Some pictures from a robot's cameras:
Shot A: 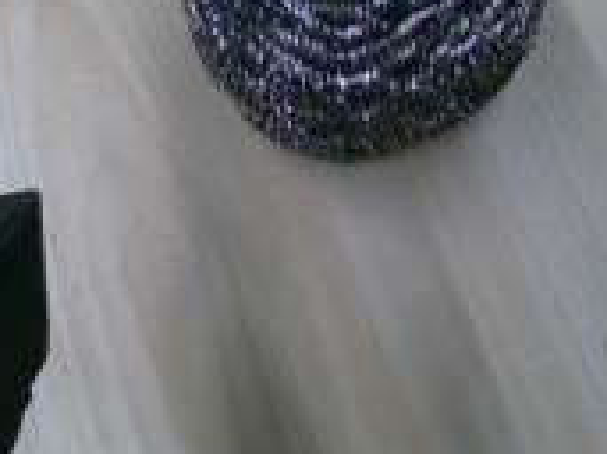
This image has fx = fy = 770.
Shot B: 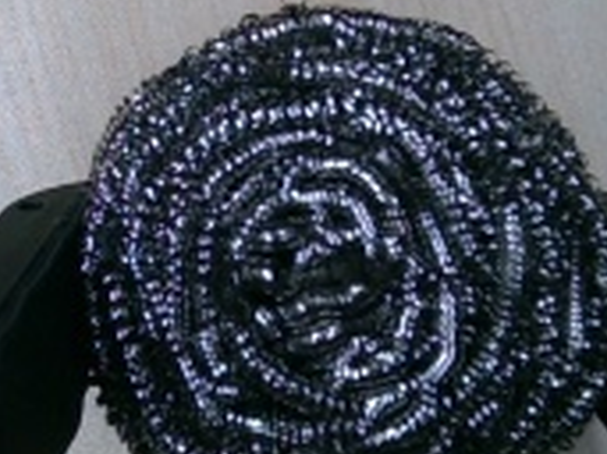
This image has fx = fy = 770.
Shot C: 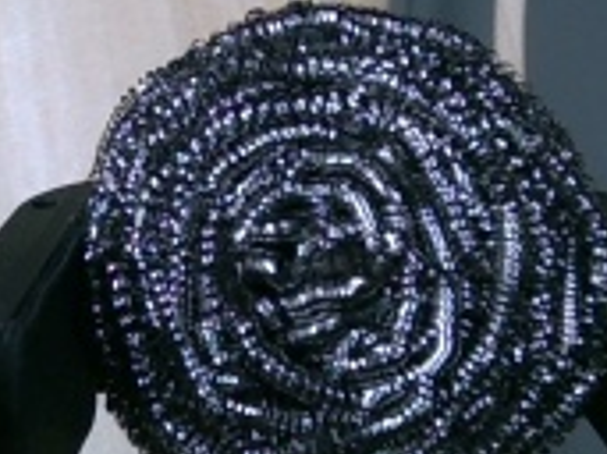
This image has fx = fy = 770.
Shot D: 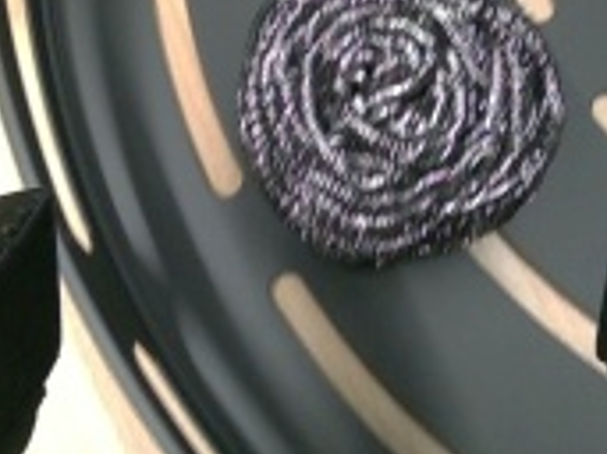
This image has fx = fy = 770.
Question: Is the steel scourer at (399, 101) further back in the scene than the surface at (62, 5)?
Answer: no

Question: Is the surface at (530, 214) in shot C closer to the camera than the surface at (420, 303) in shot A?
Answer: yes

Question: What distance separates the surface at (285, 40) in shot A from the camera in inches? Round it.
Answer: 4

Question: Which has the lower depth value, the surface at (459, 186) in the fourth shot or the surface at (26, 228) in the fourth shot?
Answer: surface at (26, 228) in the fourth shot

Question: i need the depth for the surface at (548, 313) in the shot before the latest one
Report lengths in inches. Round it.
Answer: 3

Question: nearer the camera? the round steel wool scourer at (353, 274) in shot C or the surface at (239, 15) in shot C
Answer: round steel wool scourer at (353, 274) in shot C

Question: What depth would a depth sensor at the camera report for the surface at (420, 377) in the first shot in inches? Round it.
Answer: 5

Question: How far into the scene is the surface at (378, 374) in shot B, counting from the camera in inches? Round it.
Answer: 3

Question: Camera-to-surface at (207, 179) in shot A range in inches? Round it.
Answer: 6

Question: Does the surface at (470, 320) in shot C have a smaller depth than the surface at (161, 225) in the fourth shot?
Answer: yes

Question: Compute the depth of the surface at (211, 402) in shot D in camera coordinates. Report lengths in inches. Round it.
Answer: 6

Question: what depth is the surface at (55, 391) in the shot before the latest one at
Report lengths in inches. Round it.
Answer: 3

